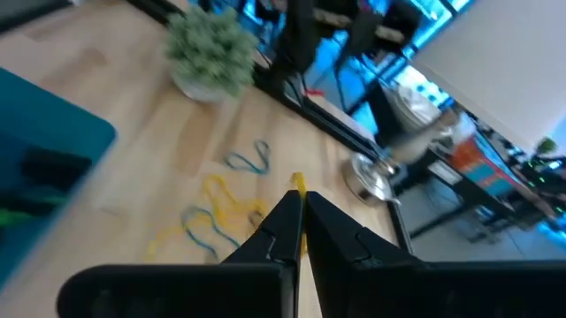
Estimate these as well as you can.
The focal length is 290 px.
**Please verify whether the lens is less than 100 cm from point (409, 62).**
yep

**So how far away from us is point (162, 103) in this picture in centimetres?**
roughly 44.0 cm

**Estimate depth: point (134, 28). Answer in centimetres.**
roughly 51.5 cm

